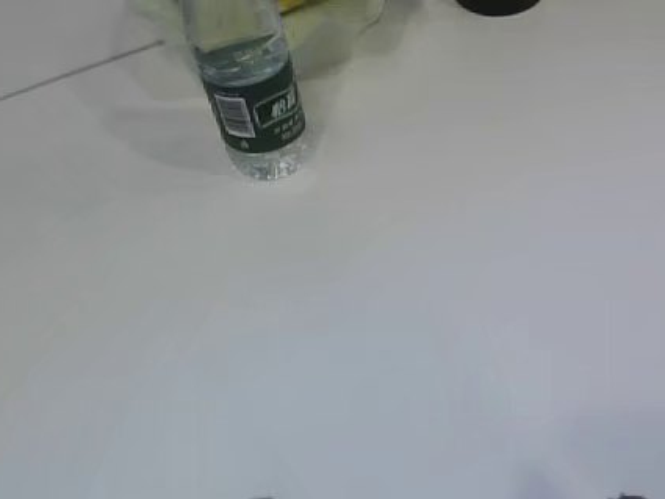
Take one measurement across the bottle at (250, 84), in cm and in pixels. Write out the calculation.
Actual size ≈ 5.7 cm
Edges: (207, 96), (293, 73)
Size in the image = sqrt((293 - 207)^2 + (96 - 73)^2) = 89 px
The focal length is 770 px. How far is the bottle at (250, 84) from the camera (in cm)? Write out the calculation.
Depth = focal length * actual size / size in the image = 770 * 5.7 / 89 = 49.3 cm
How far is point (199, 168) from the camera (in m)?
0.561
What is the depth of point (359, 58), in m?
0.625
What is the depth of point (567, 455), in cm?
41.3
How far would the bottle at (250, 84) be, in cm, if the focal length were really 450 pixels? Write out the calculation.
Depth = focal length * actual size / size in the image = 450 * 5.7 / 89 = 28.8 cm
